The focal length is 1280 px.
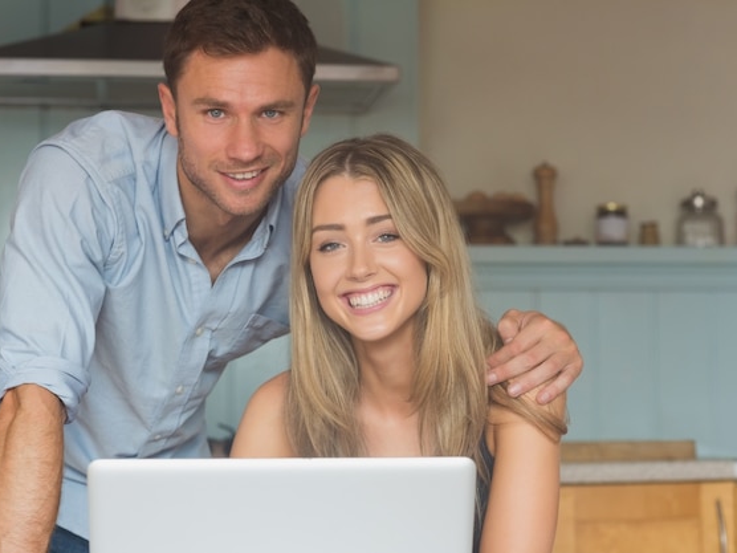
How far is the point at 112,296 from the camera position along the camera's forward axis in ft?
6.22

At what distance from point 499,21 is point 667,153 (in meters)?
0.62

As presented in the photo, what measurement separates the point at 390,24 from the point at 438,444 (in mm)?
1680

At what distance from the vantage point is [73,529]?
6.44 feet

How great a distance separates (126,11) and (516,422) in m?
1.65

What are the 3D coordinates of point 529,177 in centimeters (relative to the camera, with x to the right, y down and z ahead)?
(46, -28, 364)

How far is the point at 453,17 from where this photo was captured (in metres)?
3.65

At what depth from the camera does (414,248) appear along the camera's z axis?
1.80 metres

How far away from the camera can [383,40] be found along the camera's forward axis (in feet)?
10.8

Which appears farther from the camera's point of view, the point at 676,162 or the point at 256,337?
the point at 676,162

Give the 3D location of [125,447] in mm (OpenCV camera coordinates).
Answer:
(-388, 273, 2036)

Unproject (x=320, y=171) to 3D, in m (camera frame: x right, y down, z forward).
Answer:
(-0.07, -0.15, 1.85)

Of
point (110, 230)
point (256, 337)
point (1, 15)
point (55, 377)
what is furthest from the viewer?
point (1, 15)

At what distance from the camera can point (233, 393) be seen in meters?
3.29

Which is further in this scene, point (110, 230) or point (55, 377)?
point (110, 230)

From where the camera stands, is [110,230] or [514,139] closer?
[110,230]

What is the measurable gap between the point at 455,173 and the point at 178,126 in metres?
1.87

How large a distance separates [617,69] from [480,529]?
2.20 m

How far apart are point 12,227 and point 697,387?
2.48 m

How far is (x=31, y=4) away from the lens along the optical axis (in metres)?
3.22

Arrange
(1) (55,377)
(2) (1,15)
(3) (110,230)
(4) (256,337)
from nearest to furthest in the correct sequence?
(1) (55,377), (3) (110,230), (4) (256,337), (2) (1,15)

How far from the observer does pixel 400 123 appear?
3.30 metres

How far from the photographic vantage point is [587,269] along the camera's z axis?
3547 millimetres
